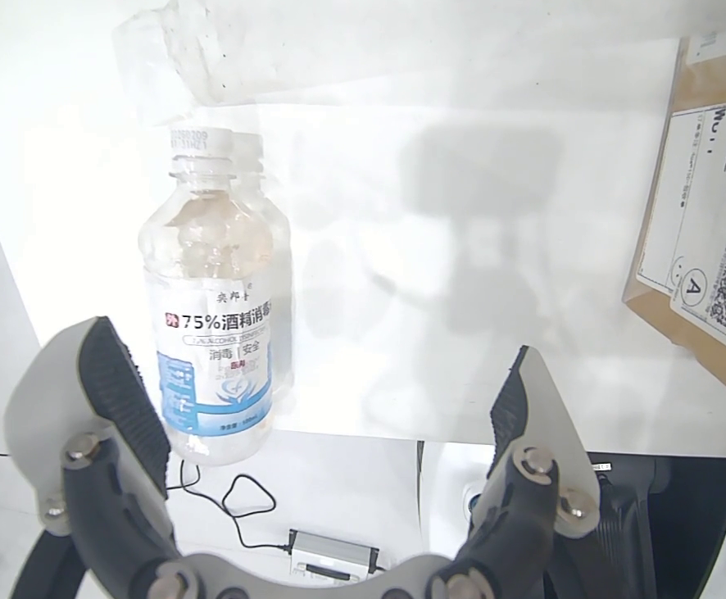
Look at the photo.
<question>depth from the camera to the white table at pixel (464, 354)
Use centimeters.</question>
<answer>24 cm</answer>
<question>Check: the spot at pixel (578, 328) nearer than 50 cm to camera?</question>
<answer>Yes</answer>
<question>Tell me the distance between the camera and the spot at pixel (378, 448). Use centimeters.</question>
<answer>102 cm</answer>
